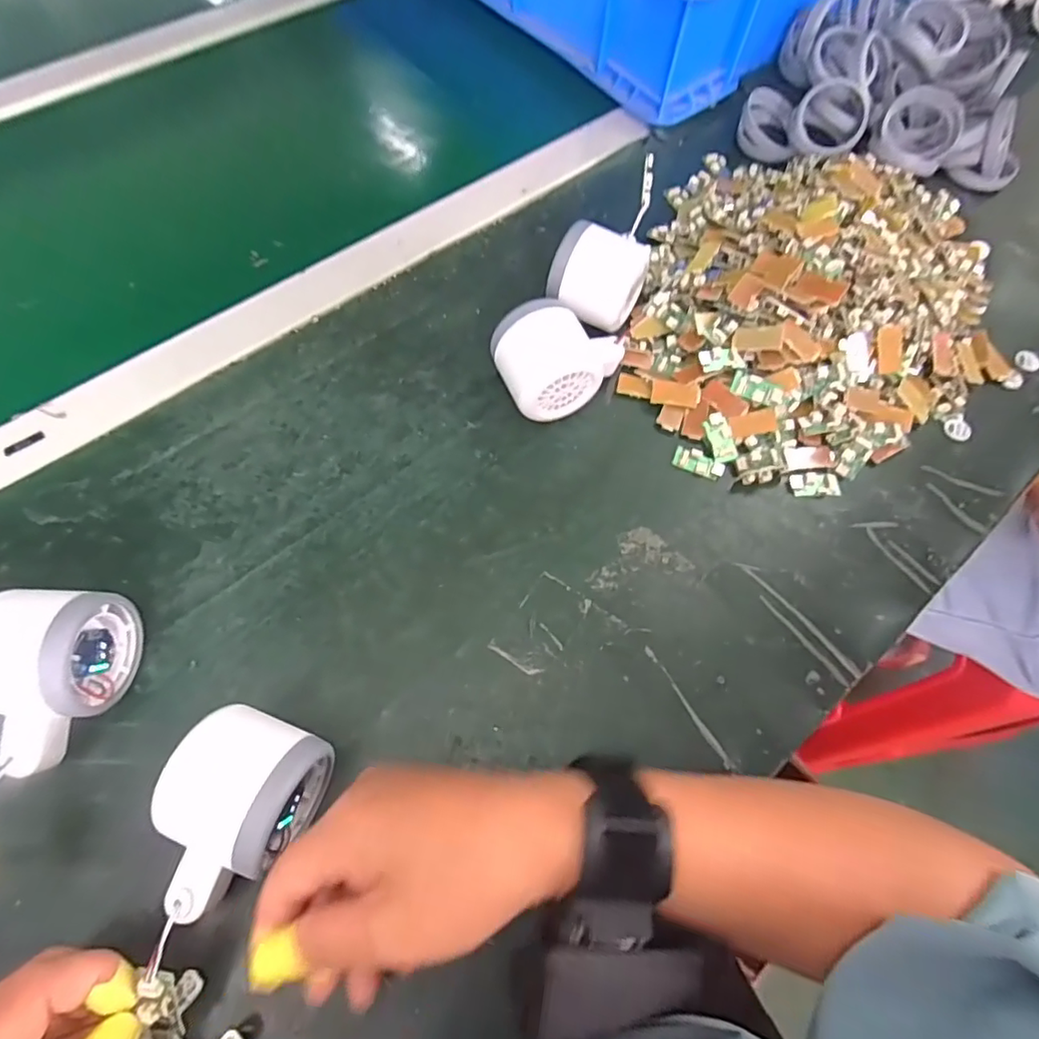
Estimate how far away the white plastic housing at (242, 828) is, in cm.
25.8
